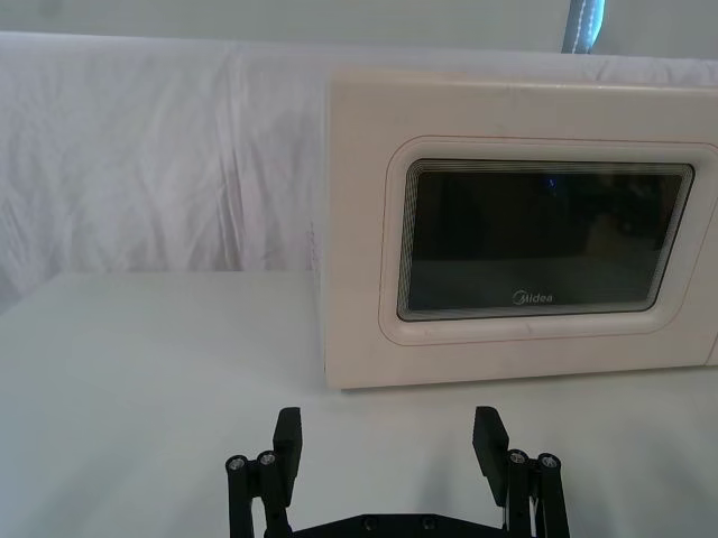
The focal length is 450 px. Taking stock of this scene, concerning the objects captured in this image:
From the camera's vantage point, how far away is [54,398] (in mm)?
360

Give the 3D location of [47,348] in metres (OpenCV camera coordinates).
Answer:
(-0.306, 0.076, 0.428)

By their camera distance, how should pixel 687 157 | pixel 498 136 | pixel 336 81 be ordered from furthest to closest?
pixel 687 157 → pixel 498 136 → pixel 336 81

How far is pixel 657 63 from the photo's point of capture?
657mm

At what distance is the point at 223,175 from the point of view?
63.9cm

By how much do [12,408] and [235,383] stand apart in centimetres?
16.9

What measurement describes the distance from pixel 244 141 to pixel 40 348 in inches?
14.01

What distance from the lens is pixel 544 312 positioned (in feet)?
1.21

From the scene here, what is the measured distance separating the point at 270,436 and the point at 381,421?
85 mm

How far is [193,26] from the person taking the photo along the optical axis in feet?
2.58

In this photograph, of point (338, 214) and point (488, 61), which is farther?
point (488, 61)

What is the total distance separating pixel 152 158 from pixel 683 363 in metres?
0.68

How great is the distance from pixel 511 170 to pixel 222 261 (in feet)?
1.62

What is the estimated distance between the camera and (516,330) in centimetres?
36.2

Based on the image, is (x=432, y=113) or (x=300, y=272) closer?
(x=432, y=113)

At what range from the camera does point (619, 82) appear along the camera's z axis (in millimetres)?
310

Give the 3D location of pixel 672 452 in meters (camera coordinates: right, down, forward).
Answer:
(0.226, 0.133, 0.320)

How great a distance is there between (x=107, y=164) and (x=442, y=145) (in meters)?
0.53

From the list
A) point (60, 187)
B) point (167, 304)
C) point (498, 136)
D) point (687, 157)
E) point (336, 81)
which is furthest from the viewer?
point (60, 187)

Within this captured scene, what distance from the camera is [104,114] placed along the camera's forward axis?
0.59 meters

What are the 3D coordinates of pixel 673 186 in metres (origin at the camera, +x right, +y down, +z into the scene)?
(0.240, -0.065, 0.340)

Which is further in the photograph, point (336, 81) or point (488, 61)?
point (488, 61)

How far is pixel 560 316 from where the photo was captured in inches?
14.65
